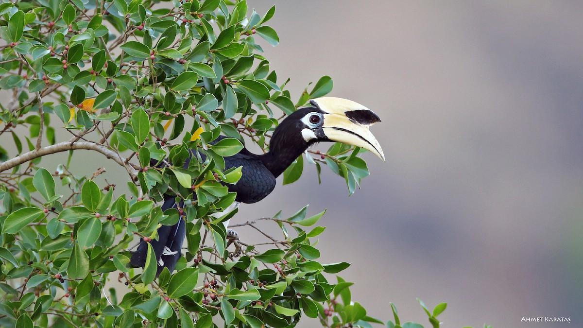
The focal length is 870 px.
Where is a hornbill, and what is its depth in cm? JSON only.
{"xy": [273, 163], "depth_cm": 188.8}
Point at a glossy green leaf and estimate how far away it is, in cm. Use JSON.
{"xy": [149, 266], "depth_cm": 134.4}
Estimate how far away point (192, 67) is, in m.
1.452
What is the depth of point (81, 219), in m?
1.321
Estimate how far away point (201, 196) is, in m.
1.368
